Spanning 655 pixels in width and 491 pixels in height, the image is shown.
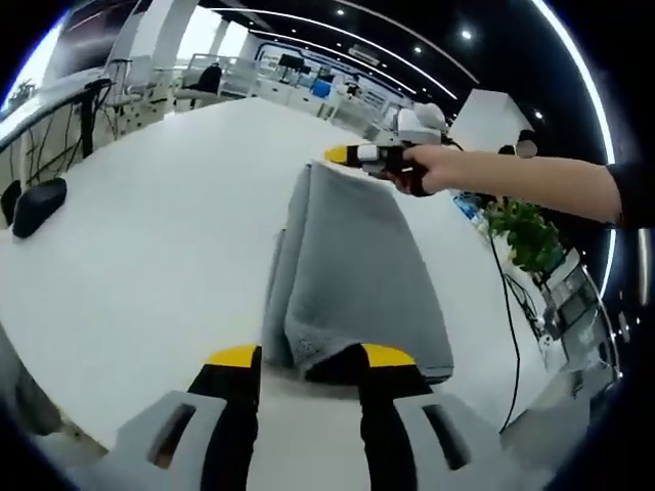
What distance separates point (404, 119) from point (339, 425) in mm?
368

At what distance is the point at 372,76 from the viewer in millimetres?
4570

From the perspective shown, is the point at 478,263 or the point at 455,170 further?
the point at 478,263

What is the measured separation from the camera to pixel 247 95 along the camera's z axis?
82.66 inches

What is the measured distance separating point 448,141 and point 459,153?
6.6 centimetres

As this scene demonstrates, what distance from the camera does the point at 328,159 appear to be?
33.9cm

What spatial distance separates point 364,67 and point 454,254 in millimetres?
6609

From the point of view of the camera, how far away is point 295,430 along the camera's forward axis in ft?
0.35

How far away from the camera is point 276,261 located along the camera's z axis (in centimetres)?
20.5

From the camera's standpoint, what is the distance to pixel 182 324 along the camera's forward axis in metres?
0.13

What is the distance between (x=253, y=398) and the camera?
6.2 centimetres

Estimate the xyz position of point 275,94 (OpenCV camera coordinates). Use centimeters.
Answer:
(-54.9, -192.3, 216.9)

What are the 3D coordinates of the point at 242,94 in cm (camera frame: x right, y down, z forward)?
(-96.8, -191.8, 207.1)

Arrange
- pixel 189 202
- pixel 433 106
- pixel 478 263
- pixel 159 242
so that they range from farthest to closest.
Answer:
pixel 478 263, pixel 433 106, pixel 189 202, pixel 159 242

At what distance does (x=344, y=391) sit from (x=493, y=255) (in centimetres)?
83.6

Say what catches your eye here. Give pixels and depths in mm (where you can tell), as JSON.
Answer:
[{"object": "black mouse", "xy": [35, 201]}, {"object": "white table", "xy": [153, 235], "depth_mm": 159}, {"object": "grey towel", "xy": [353, 261]}, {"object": "potted plant", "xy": [522, 230]}]

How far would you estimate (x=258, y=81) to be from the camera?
2.08 meters
